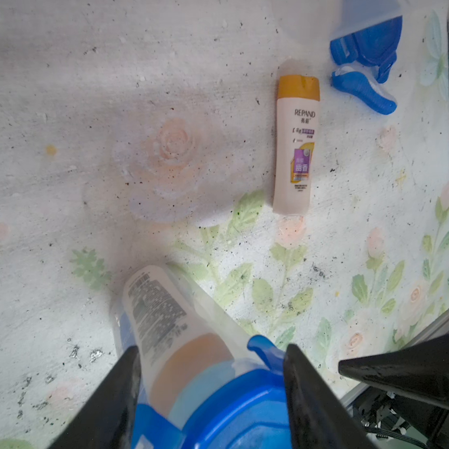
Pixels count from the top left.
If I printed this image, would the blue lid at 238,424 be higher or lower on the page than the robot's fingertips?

lower

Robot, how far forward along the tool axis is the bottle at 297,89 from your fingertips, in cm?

about 19.8 centimeters

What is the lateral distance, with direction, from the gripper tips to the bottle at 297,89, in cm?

7.3 centimeters right

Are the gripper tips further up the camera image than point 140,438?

yes

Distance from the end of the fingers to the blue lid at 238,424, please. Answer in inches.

about 1.0 inches

